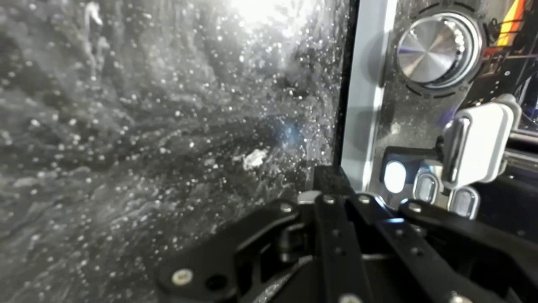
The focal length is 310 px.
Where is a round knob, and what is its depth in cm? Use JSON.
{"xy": [439, 45], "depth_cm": 12.4}
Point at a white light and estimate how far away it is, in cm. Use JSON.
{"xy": [395, 168], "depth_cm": 16.1}
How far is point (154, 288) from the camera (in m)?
0.08
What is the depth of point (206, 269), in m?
0.09
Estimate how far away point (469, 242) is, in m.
0.10
